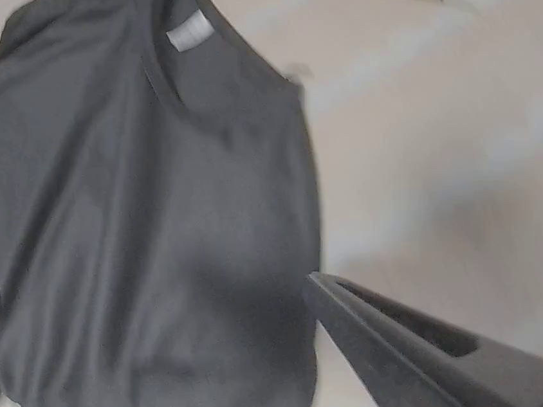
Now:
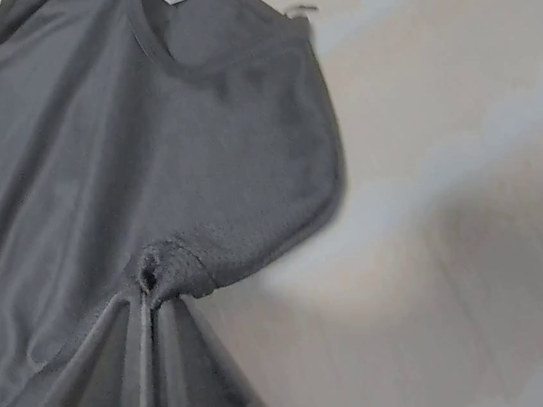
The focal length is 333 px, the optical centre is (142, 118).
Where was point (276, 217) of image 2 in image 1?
[272, 253]
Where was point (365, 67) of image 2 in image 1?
[346, 132]
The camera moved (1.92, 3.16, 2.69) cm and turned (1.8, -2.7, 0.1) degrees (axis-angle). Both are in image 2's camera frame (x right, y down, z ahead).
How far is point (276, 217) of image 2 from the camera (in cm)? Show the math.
Same point in image 1: (272, 253)
Lens distortion: too large to triangulate
Depth by eye ≈ 10.8 cm
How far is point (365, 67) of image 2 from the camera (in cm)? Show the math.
Same point in image 1: (346, 132)
Lens distortion: too large to triangulate
Depth by eye ≈ 11.7 cm
